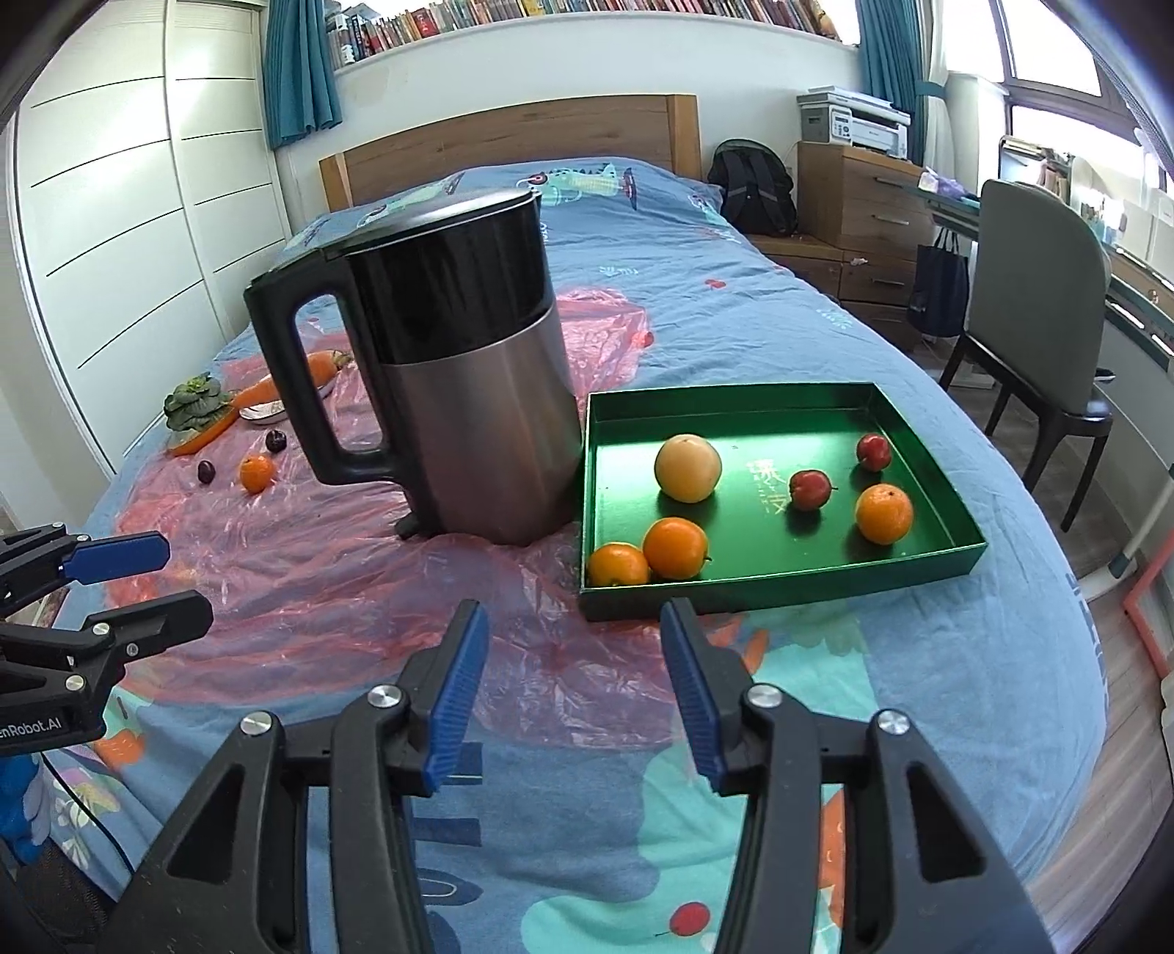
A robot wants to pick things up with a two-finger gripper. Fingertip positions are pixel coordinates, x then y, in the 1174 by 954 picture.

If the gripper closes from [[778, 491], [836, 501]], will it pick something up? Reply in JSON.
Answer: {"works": true}

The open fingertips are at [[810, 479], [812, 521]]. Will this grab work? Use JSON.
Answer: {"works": true}

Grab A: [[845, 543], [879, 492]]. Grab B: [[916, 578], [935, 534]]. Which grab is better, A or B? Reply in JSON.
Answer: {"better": "A", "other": "misses"}

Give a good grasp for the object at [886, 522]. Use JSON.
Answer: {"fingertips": [[839, 512], [916, 543]]}

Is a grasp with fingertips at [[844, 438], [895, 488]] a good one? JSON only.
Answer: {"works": true}

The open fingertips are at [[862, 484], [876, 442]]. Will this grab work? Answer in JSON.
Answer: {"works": true}

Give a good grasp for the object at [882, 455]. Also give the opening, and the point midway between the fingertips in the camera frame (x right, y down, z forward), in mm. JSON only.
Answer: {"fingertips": [[853, 448], [887, 477]], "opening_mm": 45, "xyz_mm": [256, -26, 329]}

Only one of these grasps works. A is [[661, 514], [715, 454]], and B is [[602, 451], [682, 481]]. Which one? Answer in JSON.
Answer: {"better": "A", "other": "finger_hits_object"}

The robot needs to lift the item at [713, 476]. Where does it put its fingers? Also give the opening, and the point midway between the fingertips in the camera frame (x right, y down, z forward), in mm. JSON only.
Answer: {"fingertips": [[644, 462], [734, 495]], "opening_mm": 77, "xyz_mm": [88, -11, 337]}

